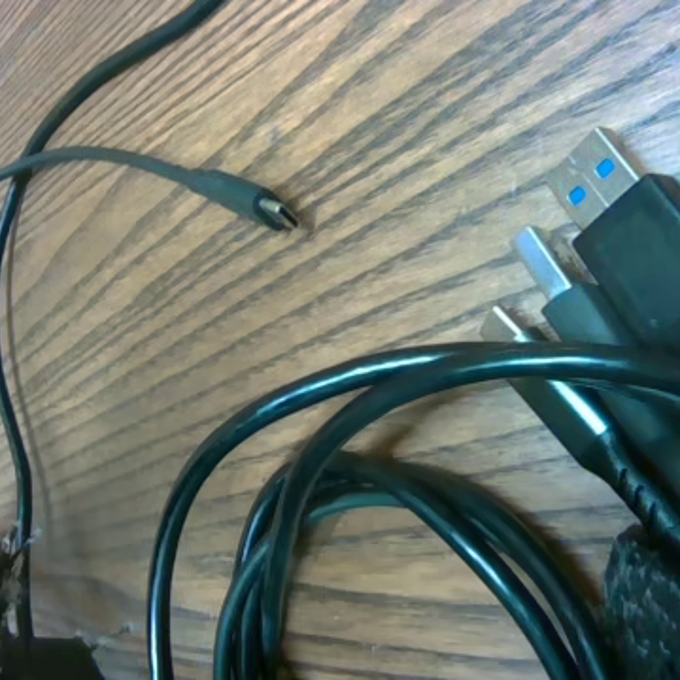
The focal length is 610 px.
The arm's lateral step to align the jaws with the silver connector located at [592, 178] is 4.7 cm to the right.
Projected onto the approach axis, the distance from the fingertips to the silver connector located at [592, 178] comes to 3.4 cm.
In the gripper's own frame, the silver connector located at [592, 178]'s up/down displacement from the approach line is 5.3 cm up.
